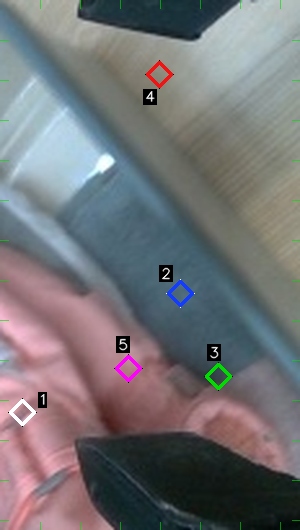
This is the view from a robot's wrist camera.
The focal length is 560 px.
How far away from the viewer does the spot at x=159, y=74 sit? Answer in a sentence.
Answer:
In this image, the depth of the spot at x=159, y=74 is roughly 25.8 centimeters.
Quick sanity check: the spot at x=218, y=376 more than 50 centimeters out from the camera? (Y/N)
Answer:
N
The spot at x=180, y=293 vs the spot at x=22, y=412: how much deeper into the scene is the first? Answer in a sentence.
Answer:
The offset in depth of the spot at x=180, y=293 relative to the spot at x=22, y=412 is 6.5 centimeters.
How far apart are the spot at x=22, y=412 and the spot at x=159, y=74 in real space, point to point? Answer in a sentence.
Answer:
The spot at x=22, y=412 and the spot at x=159, y=74 sit about 16.3 centimeters from each other.
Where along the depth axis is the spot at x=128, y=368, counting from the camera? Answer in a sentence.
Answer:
The photo places the spot at x=128, y=368 at a depth of 21.6 centimeters.
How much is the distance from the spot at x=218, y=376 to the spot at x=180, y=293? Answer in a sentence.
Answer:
The estimated distance from the spot at x=180, y=293 to the spot at x=218, y=376 is 3.9 centimeters.
